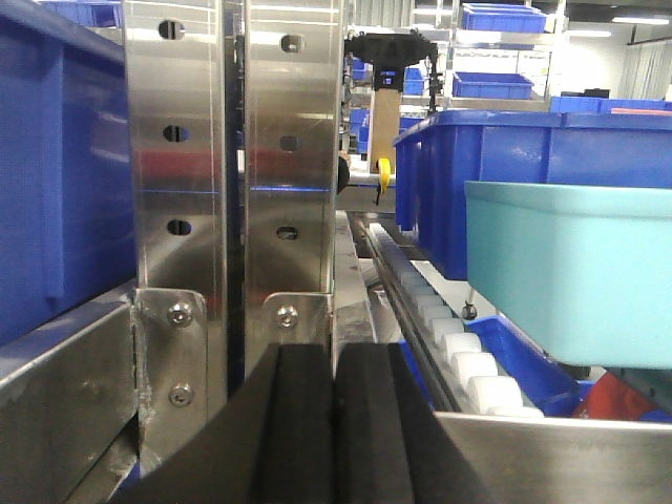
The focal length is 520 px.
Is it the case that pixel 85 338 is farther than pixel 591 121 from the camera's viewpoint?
No

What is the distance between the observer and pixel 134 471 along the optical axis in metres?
0.242

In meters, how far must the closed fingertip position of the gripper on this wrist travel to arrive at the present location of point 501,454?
0.104

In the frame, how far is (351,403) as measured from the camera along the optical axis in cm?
9.2

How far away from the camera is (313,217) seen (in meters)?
0.272

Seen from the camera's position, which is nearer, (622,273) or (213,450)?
(213,450)

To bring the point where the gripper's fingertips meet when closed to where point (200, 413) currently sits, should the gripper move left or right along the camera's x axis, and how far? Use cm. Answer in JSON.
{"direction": "left", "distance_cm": 6.2}

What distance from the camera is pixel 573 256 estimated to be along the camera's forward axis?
0.923 ft

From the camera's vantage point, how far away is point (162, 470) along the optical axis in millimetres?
73

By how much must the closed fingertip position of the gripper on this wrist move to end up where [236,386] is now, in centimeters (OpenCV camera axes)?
(-4.0, 4.1, 11.4)

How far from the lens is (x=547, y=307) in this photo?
0.297 metres

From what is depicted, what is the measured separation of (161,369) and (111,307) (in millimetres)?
45

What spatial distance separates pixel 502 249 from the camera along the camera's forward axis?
0.380m

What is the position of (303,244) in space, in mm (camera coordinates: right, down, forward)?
(-11, 8, 284)

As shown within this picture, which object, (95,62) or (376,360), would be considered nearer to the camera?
(376,360)

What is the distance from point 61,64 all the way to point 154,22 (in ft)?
0.190

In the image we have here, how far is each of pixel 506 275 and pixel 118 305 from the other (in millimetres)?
260

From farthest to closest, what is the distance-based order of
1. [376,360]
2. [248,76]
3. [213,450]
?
[248,76] > [376,360] > [213,450]

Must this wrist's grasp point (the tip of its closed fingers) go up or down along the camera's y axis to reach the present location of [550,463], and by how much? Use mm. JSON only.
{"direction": "down", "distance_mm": 59}

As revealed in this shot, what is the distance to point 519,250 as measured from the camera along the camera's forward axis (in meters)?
0.342

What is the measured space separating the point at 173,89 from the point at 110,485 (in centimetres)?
21.9

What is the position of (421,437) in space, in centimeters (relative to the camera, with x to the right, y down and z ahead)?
(1.5, 3.3, 8.3)

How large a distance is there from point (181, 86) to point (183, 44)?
20mm

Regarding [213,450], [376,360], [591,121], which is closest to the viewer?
[213,450]

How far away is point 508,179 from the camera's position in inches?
19.70

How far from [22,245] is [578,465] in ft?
0.885

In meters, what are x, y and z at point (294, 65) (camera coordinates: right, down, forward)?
(-0.015, -0.080, 0.252)
